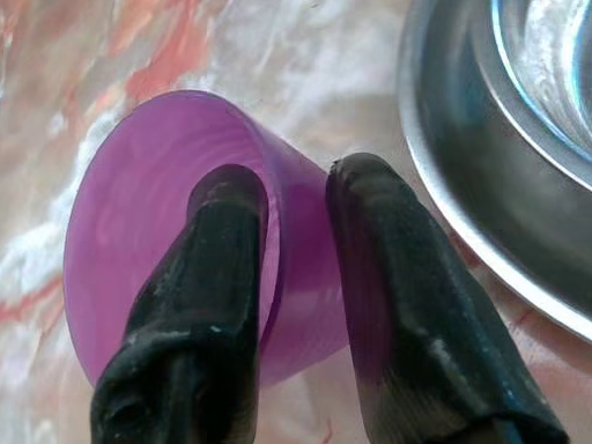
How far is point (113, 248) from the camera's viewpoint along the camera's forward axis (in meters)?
0.145

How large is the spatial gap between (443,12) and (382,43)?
0.047m

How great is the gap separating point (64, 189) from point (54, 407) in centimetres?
12.7

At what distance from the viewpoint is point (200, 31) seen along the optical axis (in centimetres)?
27.4

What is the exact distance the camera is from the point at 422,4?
17.2cm

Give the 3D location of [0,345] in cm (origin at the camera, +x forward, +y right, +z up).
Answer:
(25.3, -16.4, -6.8)

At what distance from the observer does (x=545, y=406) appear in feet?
0.224

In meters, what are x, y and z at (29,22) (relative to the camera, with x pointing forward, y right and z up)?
(0.392, -0.228, 0.170)

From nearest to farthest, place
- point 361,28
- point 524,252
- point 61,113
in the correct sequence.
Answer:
point 524,252 → point 361,28 → point 61,113

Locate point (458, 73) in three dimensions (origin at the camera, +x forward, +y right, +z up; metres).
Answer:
(0.155, 0.053, 0.049)

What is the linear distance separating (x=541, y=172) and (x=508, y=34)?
0.041 metres

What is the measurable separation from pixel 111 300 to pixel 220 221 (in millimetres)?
85

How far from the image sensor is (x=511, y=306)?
0.146 m

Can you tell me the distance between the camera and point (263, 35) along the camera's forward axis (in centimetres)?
24.8

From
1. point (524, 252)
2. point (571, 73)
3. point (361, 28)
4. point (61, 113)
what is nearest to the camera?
point (524, 252)

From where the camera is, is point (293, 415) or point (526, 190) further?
point (293, 415)

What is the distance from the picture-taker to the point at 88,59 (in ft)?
1.061

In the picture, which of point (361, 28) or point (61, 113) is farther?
point (61, 113)

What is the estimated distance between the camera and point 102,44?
12.70 inches

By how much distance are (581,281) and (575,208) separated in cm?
2.0

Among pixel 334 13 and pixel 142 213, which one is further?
pixel 334 13

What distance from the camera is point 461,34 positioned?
15.6cm

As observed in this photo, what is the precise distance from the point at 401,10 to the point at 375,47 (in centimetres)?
2.1
